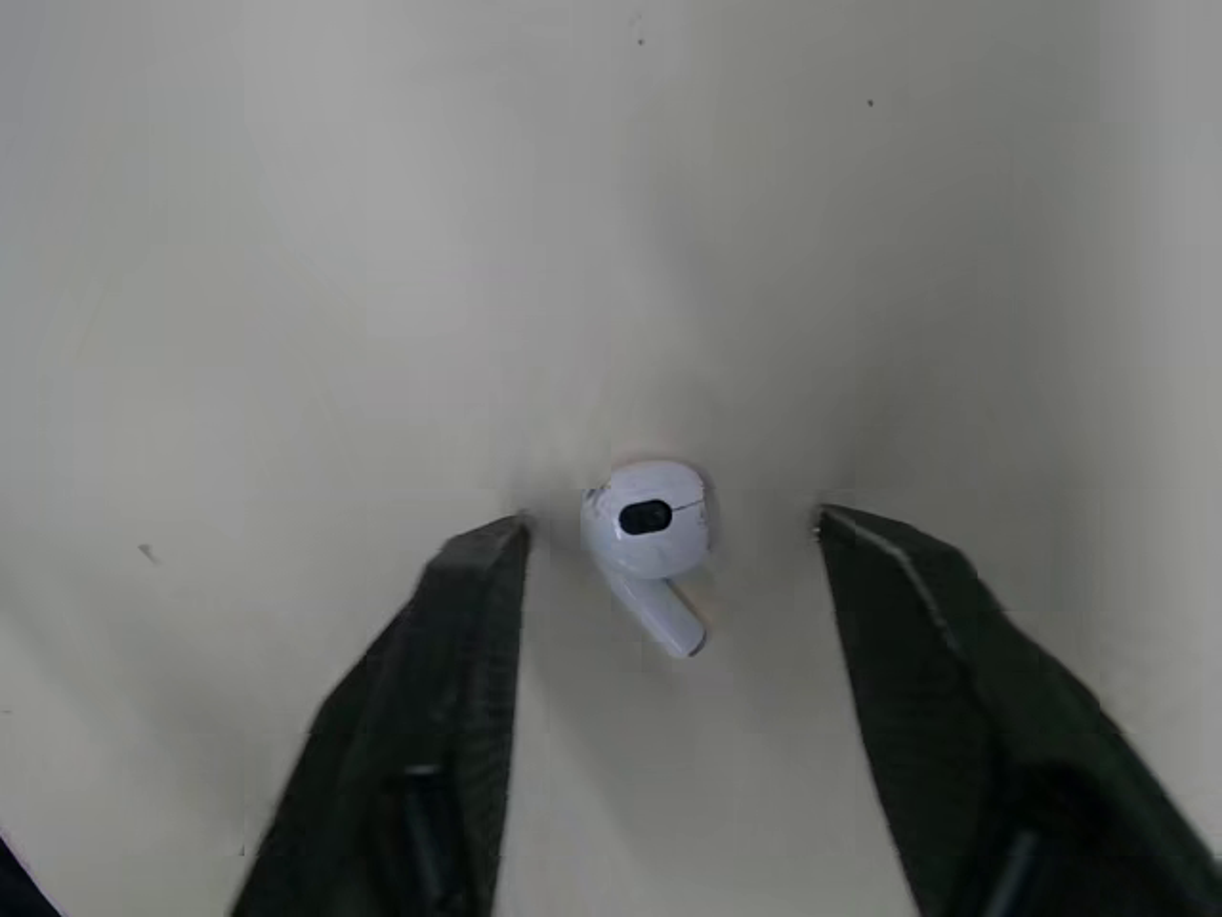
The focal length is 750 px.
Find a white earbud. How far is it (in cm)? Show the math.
Location: (646, 516)
Endpoints: (594, 558), (703, 558)
Apparent span = 703 - 594 = 109 px
Physical span: about 1.5 cm
Depth = focal length * physical span / apparent span = 750 * 1.5 / 109 = 10.3 cm
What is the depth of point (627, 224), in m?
0.088
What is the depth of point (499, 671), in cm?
8.8
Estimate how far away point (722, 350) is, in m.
0.093
